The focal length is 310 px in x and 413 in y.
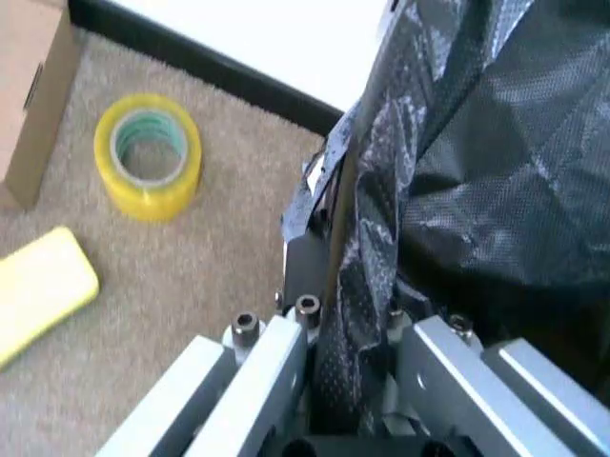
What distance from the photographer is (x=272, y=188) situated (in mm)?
469

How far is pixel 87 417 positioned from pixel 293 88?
404 millimetres

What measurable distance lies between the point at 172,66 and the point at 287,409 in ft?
1.59

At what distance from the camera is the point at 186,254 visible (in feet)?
1.29

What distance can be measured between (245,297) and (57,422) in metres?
0.21

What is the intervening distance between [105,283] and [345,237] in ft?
1.18

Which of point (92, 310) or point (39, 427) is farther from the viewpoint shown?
point (92, 310)

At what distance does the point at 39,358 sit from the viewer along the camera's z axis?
0.31 metres

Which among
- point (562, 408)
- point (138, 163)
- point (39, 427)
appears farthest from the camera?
point (138, 163)

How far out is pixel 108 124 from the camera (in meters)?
0.36

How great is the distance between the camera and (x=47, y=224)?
0.35m

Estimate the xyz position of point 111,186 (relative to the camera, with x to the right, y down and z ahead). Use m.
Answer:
(-0.218, -0.038, 0.347)

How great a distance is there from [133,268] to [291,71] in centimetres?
29.3

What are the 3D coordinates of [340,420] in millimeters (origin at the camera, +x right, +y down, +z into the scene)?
(10, 40, 86)

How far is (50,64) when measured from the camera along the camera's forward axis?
0.35 m

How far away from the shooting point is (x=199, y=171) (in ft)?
1.39

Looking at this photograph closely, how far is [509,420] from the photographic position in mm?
62

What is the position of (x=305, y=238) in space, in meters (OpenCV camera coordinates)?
(0.001, 0.003, 0.129)

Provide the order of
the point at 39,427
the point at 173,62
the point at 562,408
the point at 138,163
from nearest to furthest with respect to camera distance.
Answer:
the point at 562,408 < the point at 39,427 < the point at 138,163 < the point at 173,62

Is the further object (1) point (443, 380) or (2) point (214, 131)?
(2) point (214, 131)

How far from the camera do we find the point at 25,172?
12.83 inches

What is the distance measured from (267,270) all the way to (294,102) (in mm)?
205

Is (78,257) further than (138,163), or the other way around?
(138,163)
